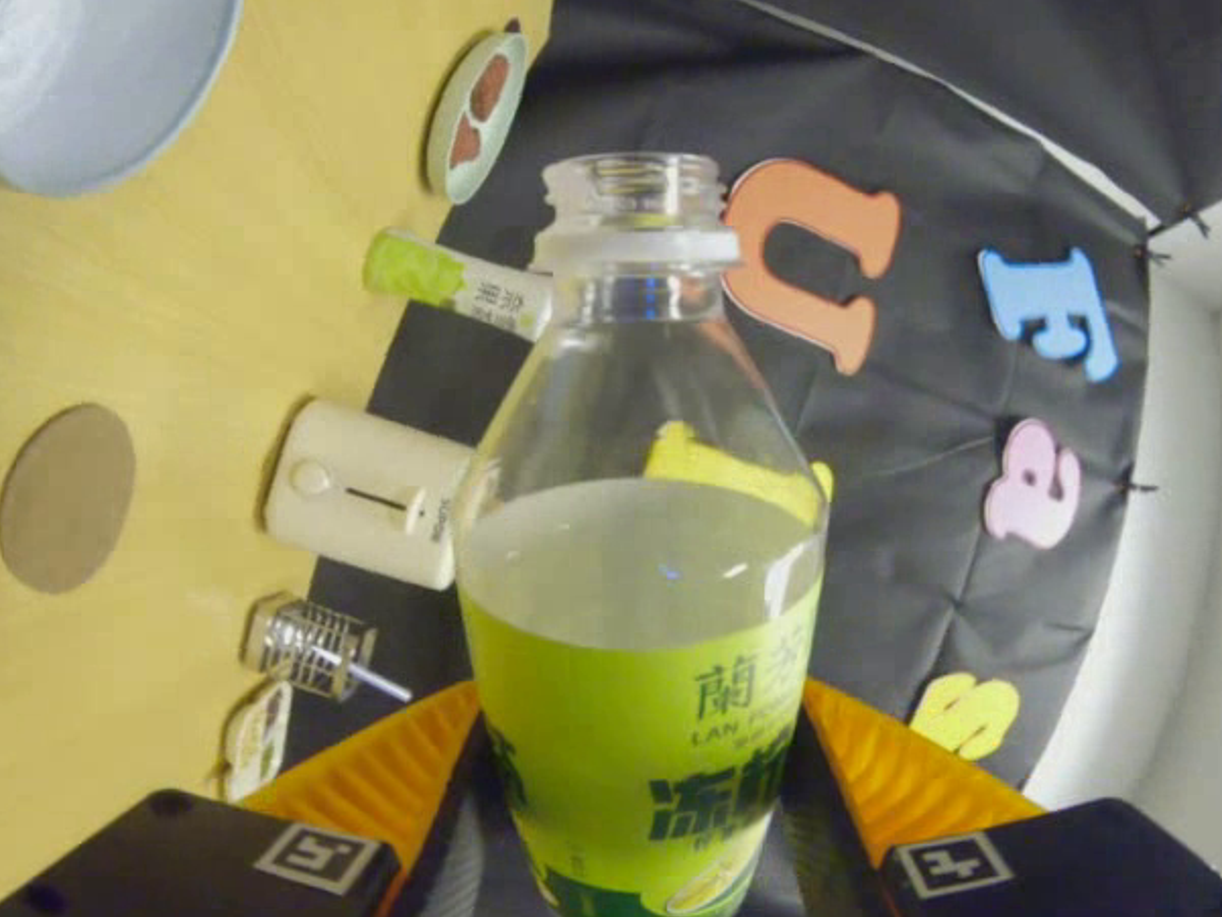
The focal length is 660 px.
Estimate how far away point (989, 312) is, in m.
0.973
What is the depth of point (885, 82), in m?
0.890
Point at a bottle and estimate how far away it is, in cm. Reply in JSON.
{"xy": [639, 499], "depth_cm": 9.0}
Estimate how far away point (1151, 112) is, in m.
0.799
